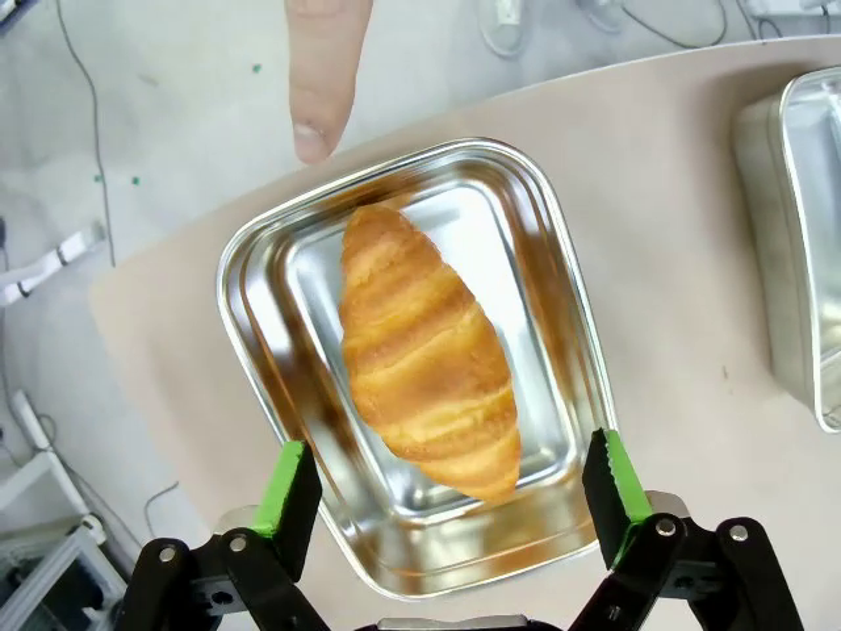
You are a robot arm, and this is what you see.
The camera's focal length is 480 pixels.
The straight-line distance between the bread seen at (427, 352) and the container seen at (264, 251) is 7.8cm.
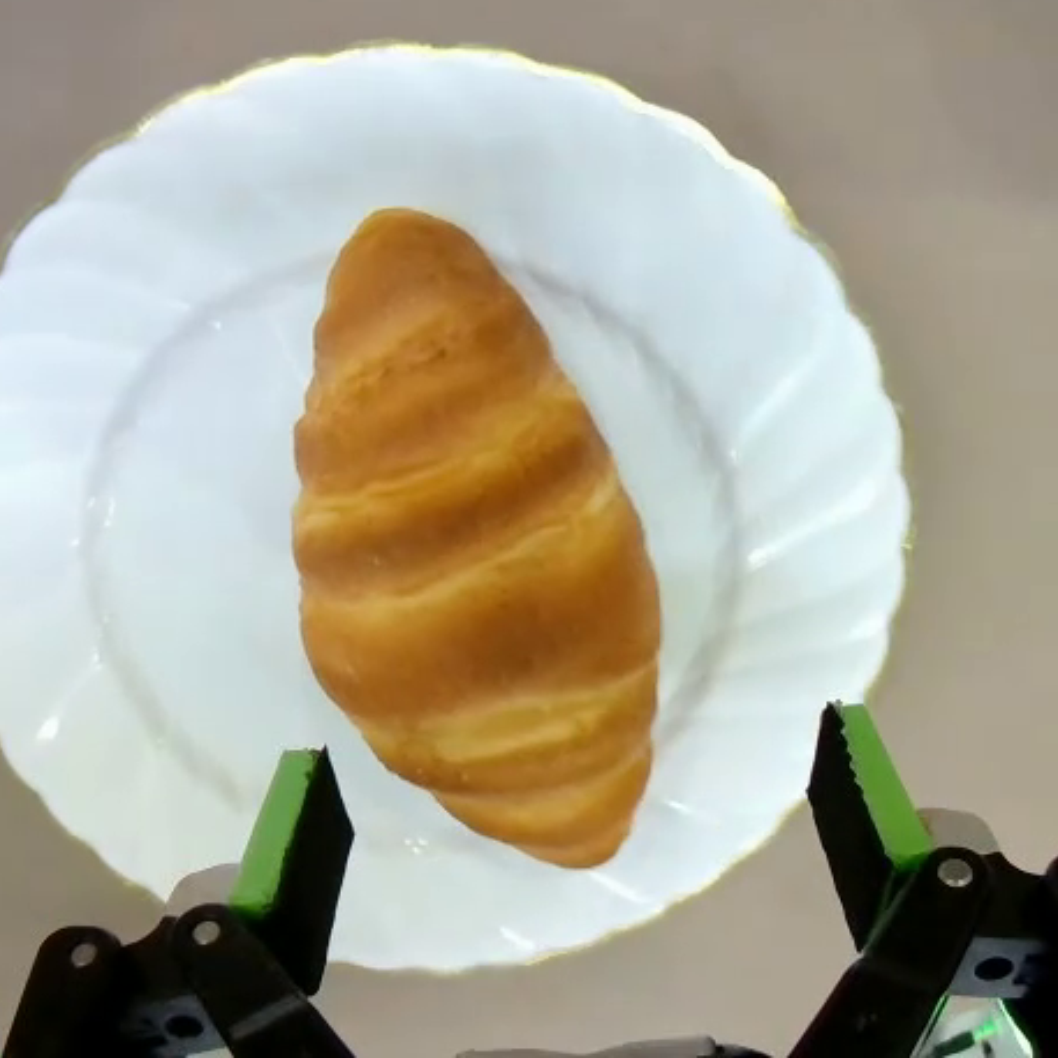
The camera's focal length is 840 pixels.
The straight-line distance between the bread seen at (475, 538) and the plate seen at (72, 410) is 8.9cm.
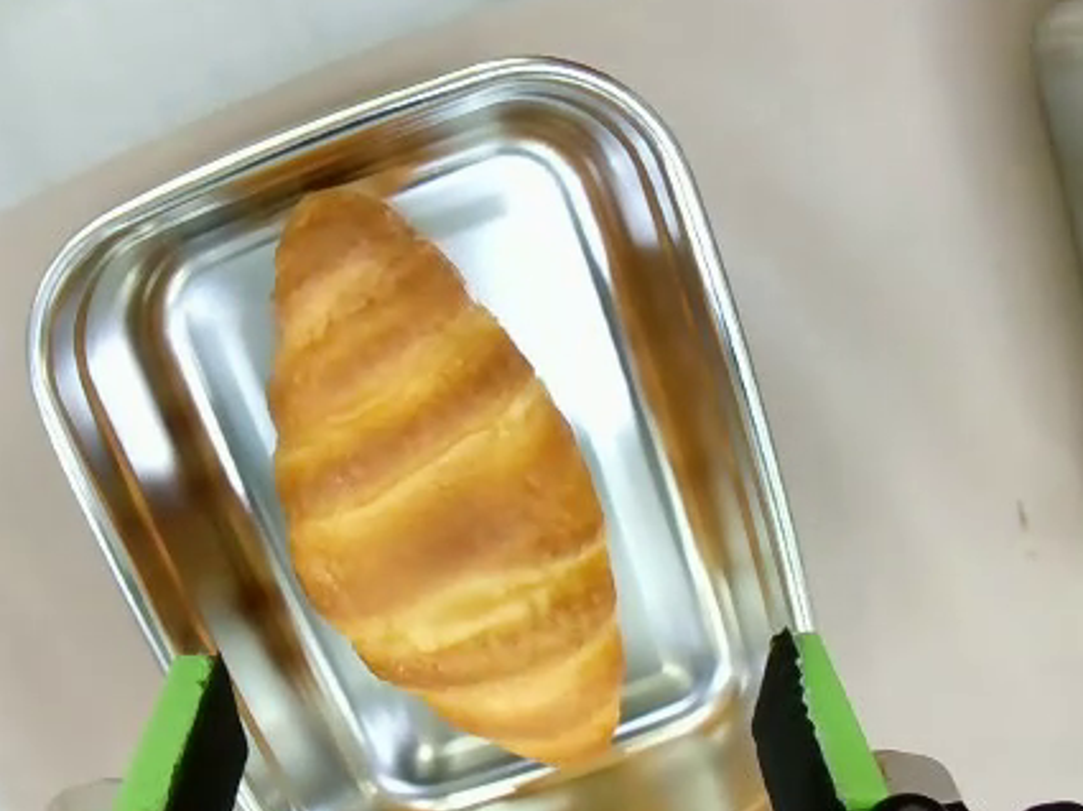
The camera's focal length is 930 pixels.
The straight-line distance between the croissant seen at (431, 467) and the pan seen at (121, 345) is 7.3cm.
